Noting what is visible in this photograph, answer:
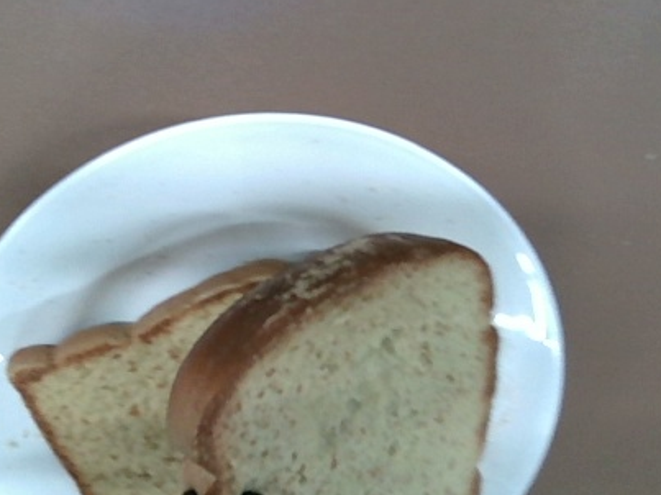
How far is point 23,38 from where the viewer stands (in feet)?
0.659

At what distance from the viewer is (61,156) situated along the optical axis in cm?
21.4

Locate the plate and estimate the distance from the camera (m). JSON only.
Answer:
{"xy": [230, 176], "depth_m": 0.203}

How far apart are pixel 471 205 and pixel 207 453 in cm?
12.1

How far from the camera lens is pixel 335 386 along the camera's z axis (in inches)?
6.21

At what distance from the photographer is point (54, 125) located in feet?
0.690

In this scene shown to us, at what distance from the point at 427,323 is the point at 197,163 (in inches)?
3.35

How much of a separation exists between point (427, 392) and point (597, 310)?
12.8cm

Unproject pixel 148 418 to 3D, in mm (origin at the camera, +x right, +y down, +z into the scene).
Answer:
(-62, 58, 207)

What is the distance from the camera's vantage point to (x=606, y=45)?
24.2 centimetres

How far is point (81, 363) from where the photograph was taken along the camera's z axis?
0.198 metres

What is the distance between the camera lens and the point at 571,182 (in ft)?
0.843

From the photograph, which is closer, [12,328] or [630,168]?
[12,328]

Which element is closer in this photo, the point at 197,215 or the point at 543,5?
the point at 197,215

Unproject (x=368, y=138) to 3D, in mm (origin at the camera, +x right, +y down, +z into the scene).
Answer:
(11, -33, 201)

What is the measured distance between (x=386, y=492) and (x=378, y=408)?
3.1 centimetres

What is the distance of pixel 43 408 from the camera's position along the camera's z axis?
0.199 metres

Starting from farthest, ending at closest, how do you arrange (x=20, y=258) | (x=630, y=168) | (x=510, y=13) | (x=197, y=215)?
(x=630, y=168) > (x=510, y=13) > (x=197, y=215) > (x=20, y=258)
